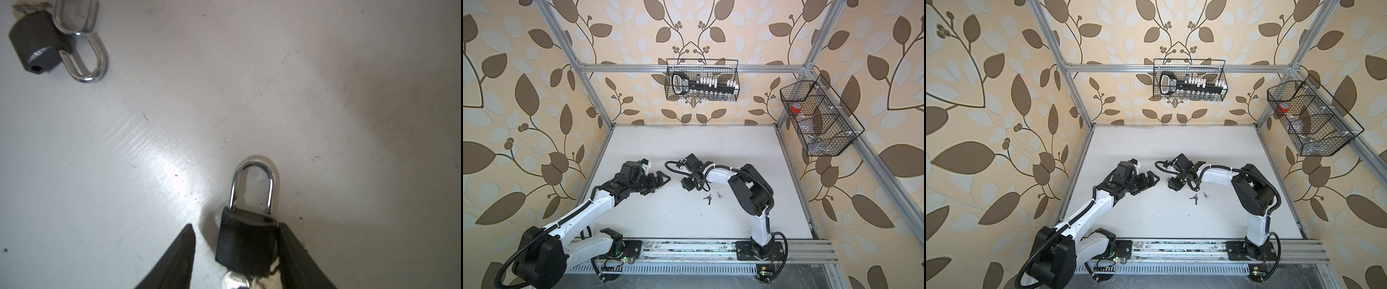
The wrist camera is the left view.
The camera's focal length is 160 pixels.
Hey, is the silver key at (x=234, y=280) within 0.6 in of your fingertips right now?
No

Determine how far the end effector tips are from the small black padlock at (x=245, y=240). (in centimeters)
0.8

